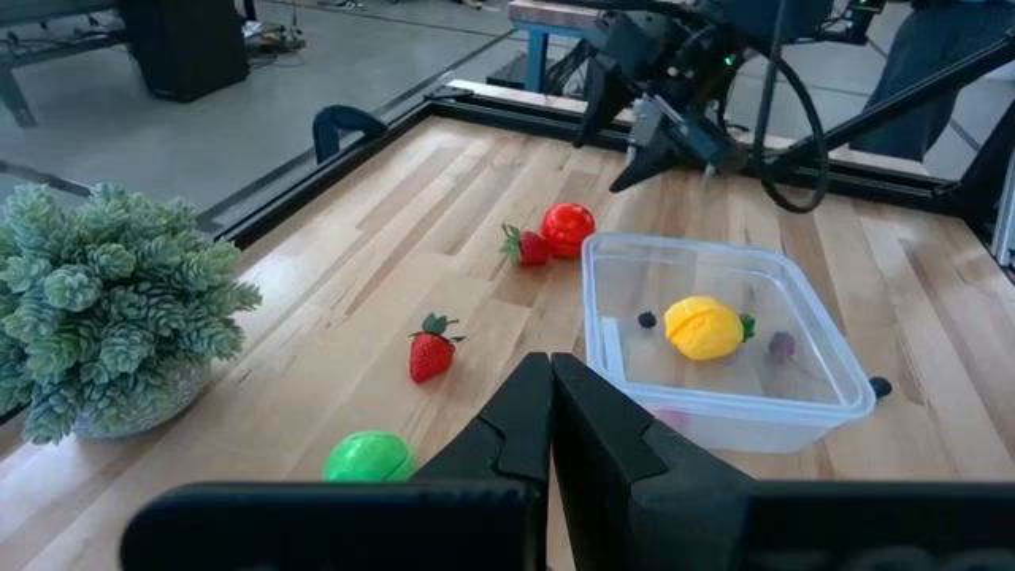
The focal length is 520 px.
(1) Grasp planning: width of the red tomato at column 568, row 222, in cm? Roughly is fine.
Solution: 5 centimetres
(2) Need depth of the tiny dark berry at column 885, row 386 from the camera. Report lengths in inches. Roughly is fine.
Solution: 15 inches
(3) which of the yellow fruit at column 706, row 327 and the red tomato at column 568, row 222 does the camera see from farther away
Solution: the red tomato
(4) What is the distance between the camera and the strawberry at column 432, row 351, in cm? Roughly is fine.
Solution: 37 centimetres
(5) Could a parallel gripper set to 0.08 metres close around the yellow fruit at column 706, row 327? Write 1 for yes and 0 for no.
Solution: 1
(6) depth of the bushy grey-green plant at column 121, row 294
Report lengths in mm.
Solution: 256 millimetres
